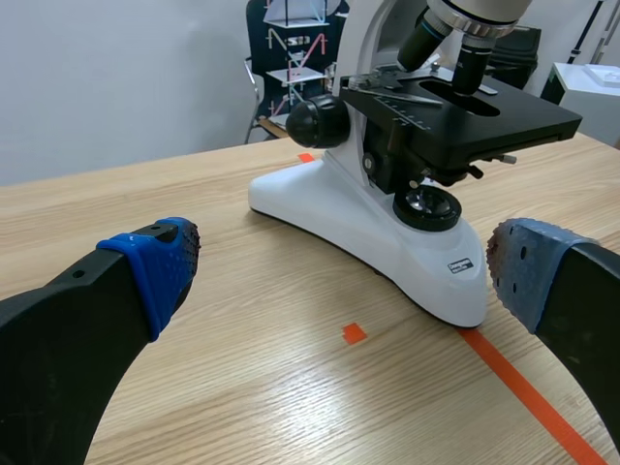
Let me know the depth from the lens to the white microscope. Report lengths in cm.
27.2 cm
